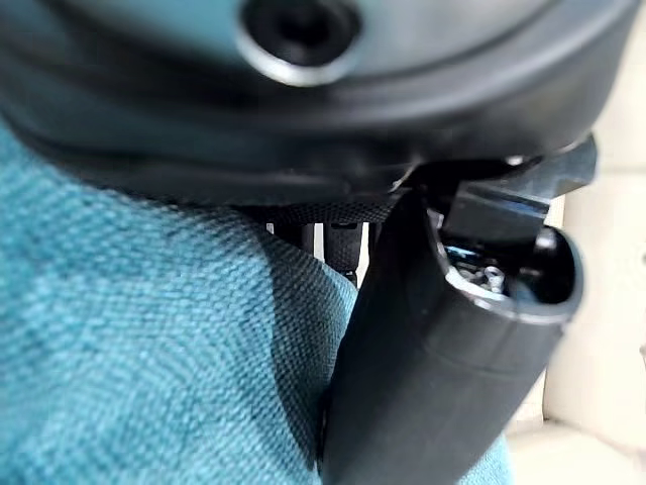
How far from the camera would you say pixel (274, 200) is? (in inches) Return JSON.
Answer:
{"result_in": 2.6}
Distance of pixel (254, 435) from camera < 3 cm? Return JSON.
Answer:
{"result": false}
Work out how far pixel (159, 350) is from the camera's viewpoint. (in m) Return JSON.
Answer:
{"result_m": 0.060}
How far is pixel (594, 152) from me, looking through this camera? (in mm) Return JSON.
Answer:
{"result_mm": 64}
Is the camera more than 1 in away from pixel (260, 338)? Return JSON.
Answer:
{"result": true}
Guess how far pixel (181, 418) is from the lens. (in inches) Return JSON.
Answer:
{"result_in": 2.4}
